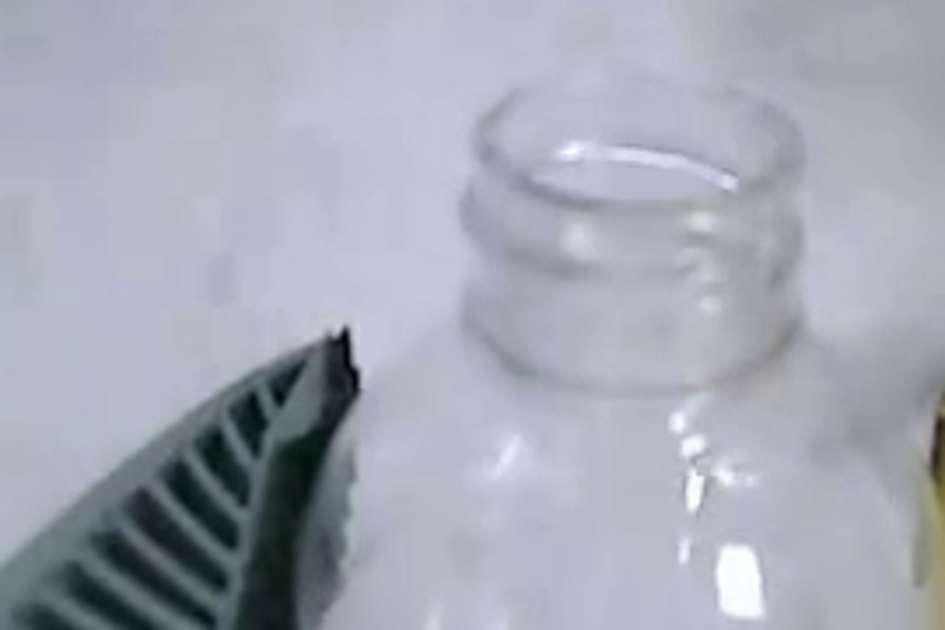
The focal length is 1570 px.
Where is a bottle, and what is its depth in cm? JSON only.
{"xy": [621, 593], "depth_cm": 10.8}
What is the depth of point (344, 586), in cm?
11.1
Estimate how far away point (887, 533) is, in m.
0.110
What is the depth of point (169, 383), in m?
0.227
